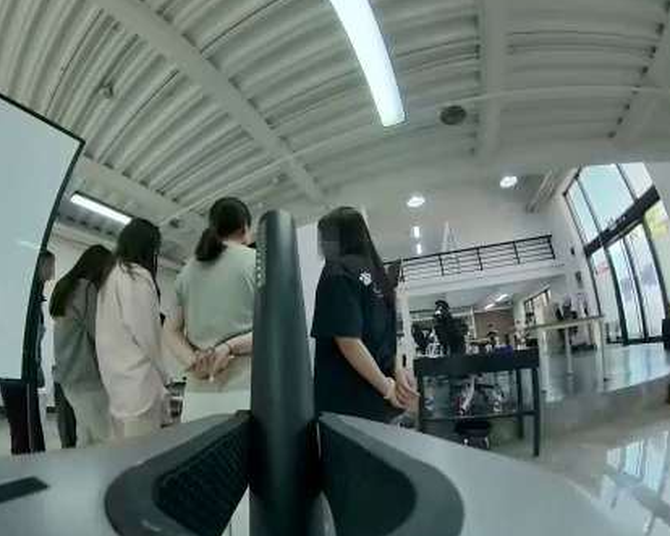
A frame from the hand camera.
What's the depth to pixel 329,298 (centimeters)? 74 cm
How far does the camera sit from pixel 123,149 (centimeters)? 176 cm
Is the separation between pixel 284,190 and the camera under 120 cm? nope
